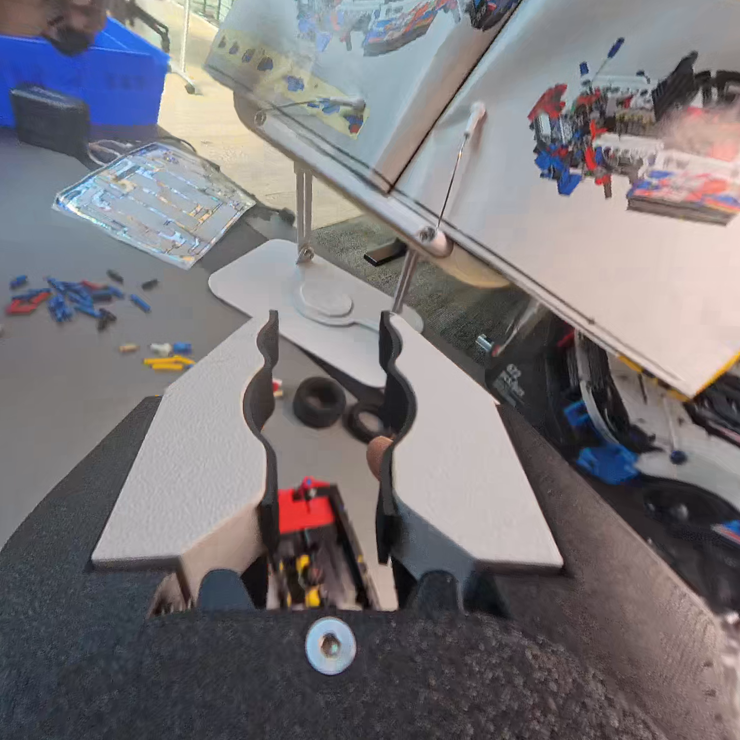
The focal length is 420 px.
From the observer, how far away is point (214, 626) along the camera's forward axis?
0.051 metres

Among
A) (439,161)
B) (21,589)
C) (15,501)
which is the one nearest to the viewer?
(21,589)

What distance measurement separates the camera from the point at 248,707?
45 mm

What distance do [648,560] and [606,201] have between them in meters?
0.274

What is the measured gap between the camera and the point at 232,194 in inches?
21.23

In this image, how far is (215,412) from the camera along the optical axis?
8.7cm

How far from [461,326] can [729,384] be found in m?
1.630

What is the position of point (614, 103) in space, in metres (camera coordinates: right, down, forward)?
(0.147, -0.165, 0.265)

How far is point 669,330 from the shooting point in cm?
30.0

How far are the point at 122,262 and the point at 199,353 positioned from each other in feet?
0.472

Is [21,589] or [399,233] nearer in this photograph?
[21,589]

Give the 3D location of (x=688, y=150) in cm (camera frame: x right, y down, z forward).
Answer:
(18.9, -13.4, 26.6)

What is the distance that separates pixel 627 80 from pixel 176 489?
0.331 m

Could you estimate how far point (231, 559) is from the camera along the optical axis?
68 millimetres

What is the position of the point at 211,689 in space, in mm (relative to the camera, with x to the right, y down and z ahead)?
(-18, 35, 46)

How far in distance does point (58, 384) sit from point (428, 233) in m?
0.293

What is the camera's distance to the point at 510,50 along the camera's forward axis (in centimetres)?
27.7

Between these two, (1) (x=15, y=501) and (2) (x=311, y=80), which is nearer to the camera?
(1) (x=15, y=501)

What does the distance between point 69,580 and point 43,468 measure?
0.840ft

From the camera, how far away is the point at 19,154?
451 millimetres

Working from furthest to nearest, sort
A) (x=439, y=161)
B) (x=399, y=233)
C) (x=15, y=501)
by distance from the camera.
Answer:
(x=399, y=233) > (x=439, y=161) > (x=15, y=501)

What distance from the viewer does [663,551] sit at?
14.98 inches

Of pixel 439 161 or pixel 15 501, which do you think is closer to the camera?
pixel 15 501
